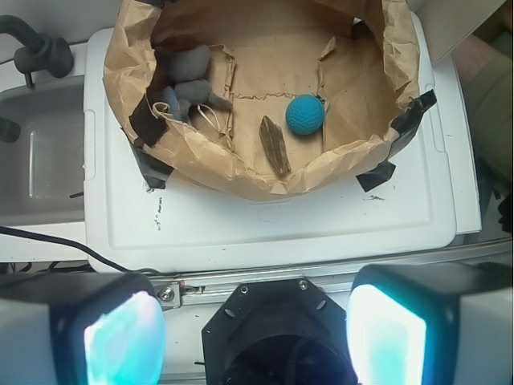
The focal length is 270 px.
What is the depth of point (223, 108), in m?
0.292
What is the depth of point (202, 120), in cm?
28.7
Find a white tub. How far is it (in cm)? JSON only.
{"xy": [281, 227], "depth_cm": 28.7}
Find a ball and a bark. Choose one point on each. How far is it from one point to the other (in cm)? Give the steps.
Ball: pixel (307, 114), depth ≈ 26.2 cm
Bark: pixel (275, 144), depth ≈ 28.0 cm
Offset across the image ≈ 4.1 cm
Depth offset = 28.0 - 26.2 = 1.8 cm
Straight-line distance = √(offset across the image² + depth offset²) = √(4.1² + 1.8²) = 4.5 cm
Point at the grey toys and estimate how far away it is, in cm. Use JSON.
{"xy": [189, 76], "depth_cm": 26.7}
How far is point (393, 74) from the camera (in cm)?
19.8
